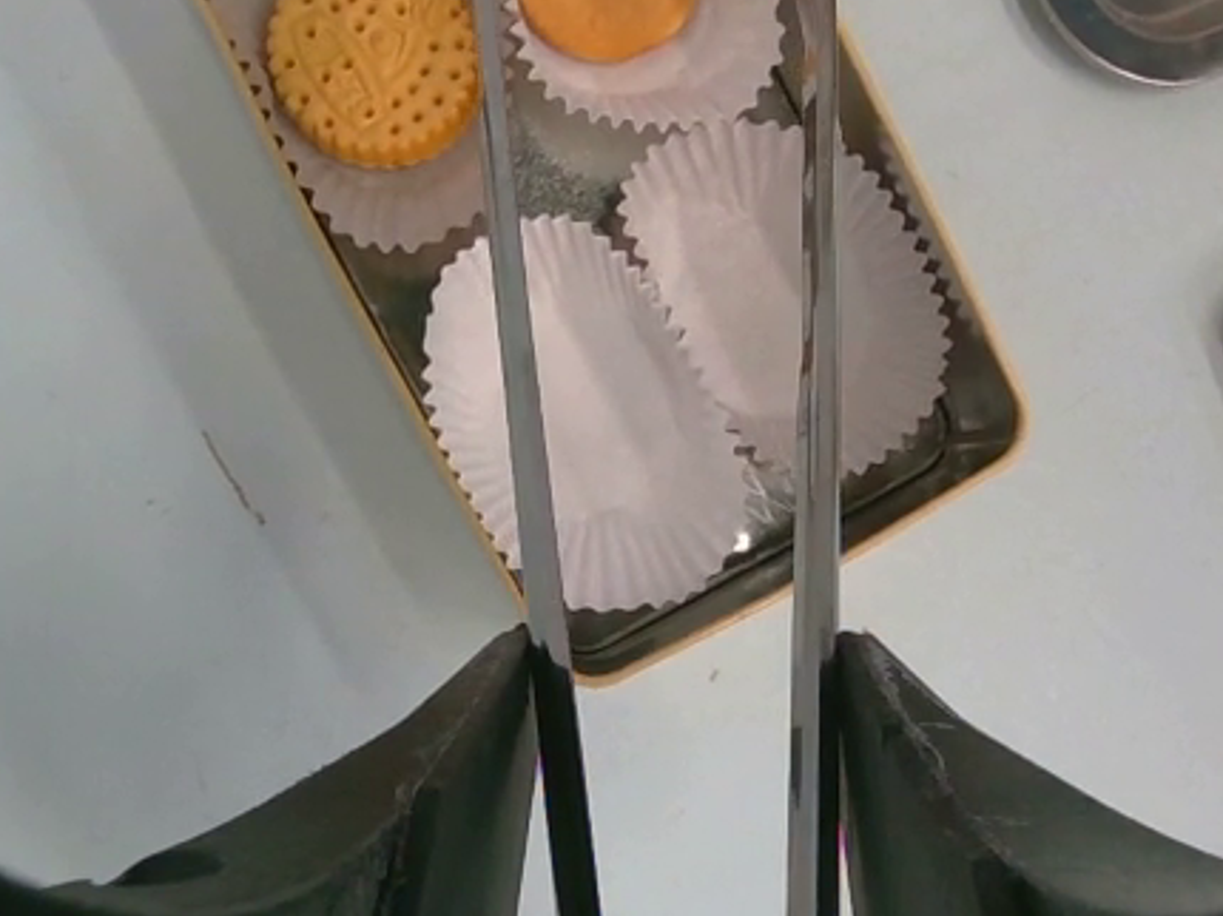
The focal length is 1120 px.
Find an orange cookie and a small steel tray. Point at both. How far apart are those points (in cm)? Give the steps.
Orange cookie: at (368, 38), depth ≈ 24.8 cm
Small steel tray: at (957, 465), depth ≈ 24.4 cm
Offset in the image plane ≈ 16.2 cm
Depth offset = 24.8 − 24.4 = 0.4 cm
Distance = √(offset in the image plane² + depth offset²) = √(16.2² + 0.4²) = 16.2 cm
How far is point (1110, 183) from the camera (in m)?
0.290
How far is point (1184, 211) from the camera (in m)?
0.293
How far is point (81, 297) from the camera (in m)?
0.254
